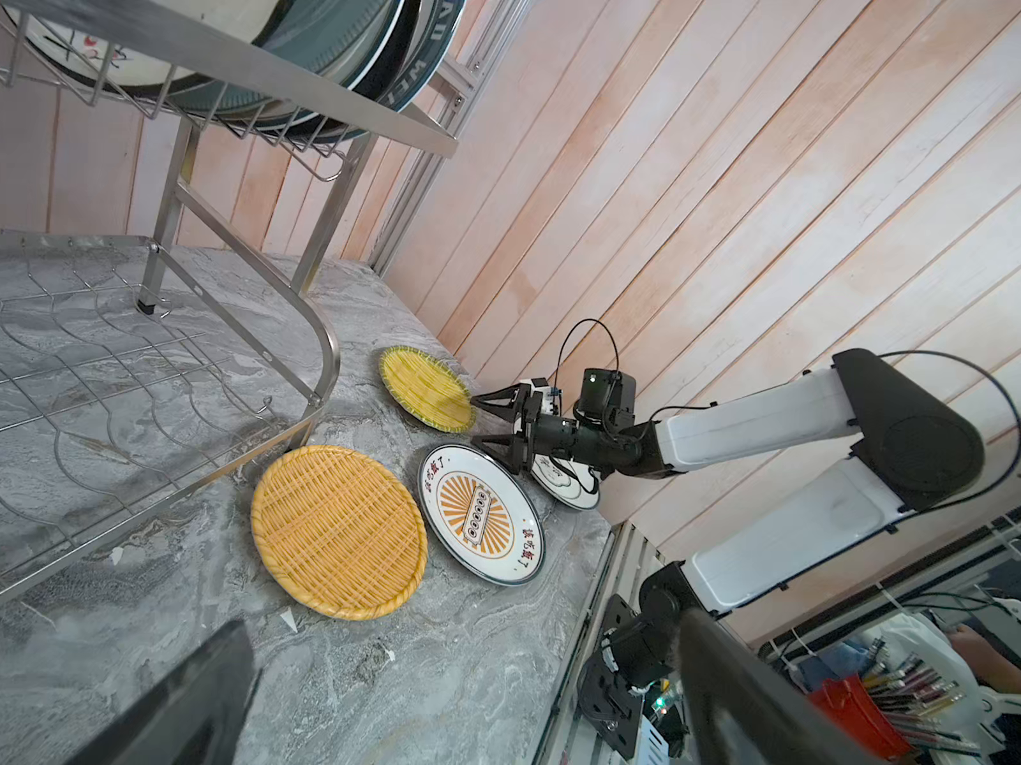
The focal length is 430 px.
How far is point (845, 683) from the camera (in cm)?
66.0
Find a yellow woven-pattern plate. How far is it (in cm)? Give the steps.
Position in the image: (337, 527)
Opposite edges: (272, 465), (407, 599)
Size in pixels = sqrt((407 - 272)**2 + (599 - 465)**2) = 190 px
Physical size ~ 17.7 cm
Distance = focal length * physical size / size in pixels = 430 * 17.7 / 190 = 40.1 cm
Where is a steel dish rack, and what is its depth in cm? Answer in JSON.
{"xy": [57, 410], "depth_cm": 35.5}
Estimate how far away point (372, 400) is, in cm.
61.6
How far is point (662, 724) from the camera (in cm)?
50.0
